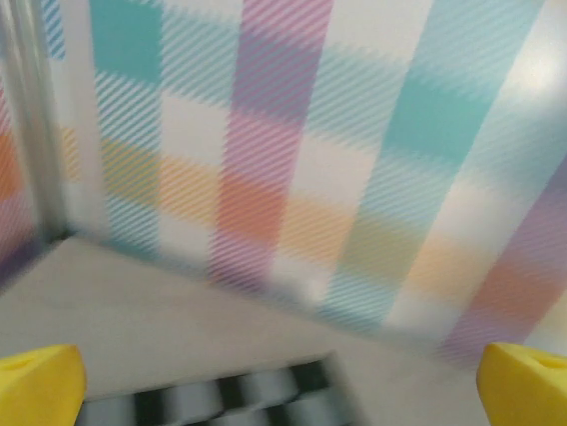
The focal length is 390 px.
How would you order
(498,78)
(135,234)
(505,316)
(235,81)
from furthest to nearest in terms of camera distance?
(135,234) > (505,316) > (235,81) > (498,78)

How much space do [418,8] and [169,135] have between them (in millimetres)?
309

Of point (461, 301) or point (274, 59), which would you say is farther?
point (461, 301)

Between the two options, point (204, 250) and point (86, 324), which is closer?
point (86, 324)

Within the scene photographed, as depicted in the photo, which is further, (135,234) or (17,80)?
(135,234)

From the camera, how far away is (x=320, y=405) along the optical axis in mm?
397

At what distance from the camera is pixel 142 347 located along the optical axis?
451 mm

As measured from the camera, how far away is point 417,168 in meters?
0.435

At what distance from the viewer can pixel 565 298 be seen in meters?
0.474

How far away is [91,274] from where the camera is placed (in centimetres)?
52.4

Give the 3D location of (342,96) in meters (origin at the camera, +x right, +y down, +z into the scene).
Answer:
(0.062, -0.122, 0.415)

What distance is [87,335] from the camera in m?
0.449

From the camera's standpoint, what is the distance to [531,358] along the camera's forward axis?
0.263 ft

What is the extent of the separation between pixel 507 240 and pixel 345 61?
275 millimetres

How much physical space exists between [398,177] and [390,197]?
0.089ft

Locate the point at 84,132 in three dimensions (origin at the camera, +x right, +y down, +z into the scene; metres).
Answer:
(-0.265, -0.107, 0.515)

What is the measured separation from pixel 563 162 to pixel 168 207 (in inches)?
18.51

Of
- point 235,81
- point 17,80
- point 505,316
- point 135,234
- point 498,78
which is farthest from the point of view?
point 135,234

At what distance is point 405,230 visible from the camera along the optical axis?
0.478 m

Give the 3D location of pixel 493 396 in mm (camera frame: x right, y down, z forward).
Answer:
(48, 42, 88)

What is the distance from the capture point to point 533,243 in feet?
1.470

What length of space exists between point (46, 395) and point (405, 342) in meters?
0.536

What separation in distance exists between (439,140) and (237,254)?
0.998 ft
